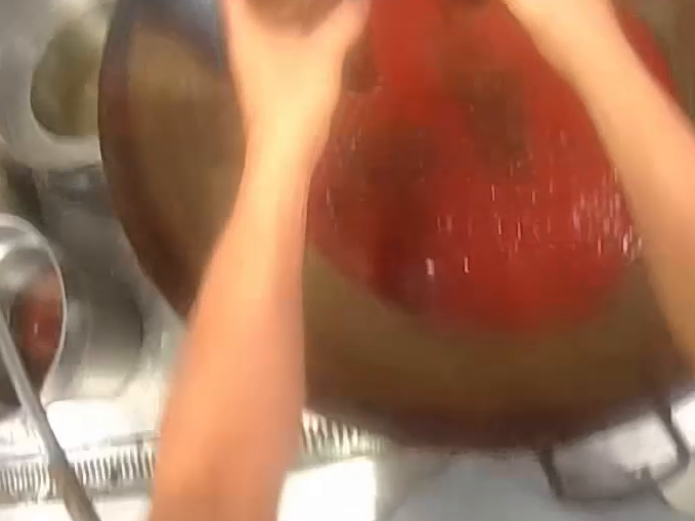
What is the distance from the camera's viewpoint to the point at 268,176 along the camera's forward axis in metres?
0.368

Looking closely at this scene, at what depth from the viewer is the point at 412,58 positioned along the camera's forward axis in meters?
0.604

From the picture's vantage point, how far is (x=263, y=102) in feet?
1.222

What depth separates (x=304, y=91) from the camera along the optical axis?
0.367 m

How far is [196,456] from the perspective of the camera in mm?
324

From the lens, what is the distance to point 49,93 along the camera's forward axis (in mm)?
838

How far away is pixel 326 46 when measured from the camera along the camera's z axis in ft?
1.209

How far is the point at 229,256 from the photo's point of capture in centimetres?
36.9

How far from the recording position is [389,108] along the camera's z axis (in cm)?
61.2
